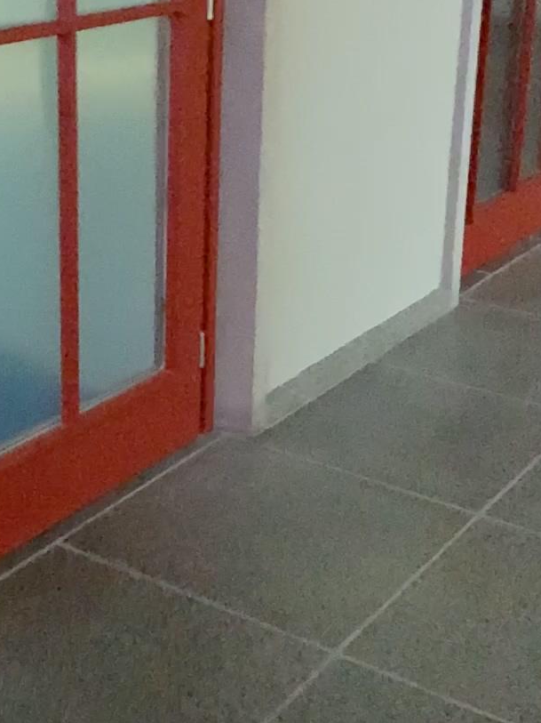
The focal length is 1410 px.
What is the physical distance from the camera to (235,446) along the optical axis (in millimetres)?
3533

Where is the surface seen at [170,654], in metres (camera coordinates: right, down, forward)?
(-0.19, 0.54, 2.70)

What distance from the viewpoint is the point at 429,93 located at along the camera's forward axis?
4200 millimetres

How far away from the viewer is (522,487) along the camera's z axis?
340 centimetres

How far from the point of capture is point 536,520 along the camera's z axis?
10.6 ft

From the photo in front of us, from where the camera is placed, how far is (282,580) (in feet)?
9.74

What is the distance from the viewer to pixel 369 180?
395cm

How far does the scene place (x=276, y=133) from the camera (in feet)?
11.3

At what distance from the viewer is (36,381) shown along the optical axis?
9.62 ft

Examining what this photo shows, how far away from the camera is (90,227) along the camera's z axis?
3.52m
